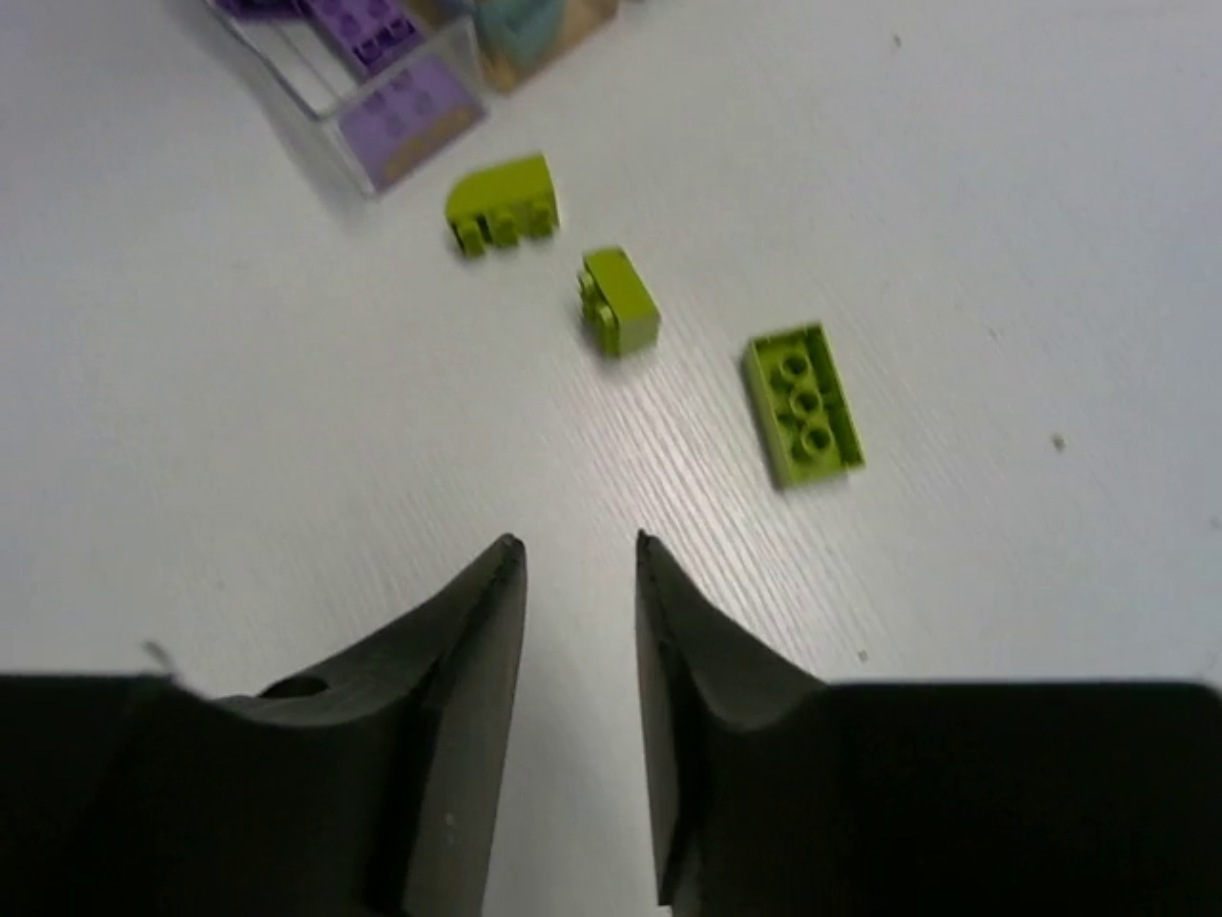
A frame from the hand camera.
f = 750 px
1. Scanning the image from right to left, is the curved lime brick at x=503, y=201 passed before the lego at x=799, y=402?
no
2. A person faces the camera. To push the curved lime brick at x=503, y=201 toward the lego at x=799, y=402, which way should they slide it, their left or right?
left
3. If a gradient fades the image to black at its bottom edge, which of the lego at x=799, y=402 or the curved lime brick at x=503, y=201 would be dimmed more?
the lego
